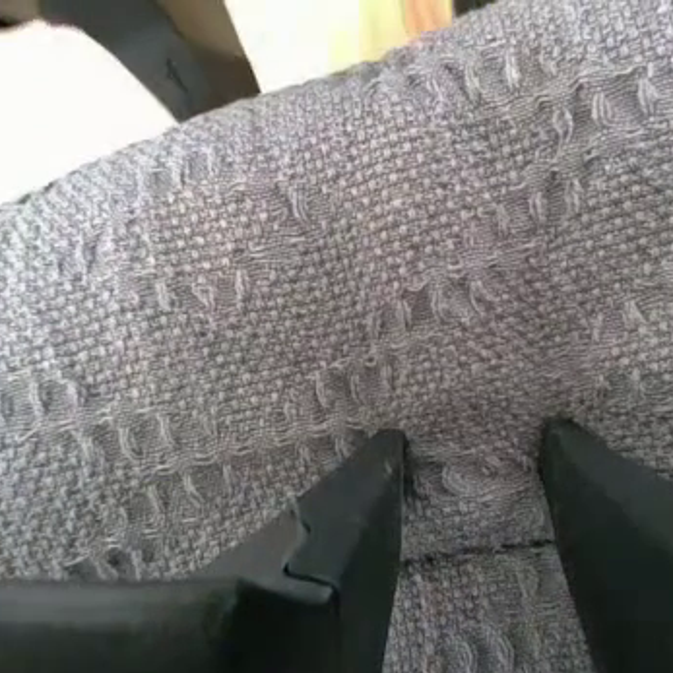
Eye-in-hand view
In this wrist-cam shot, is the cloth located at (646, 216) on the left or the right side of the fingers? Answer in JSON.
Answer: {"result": "right"}
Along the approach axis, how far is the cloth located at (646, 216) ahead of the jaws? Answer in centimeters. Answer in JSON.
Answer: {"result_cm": 1.0}
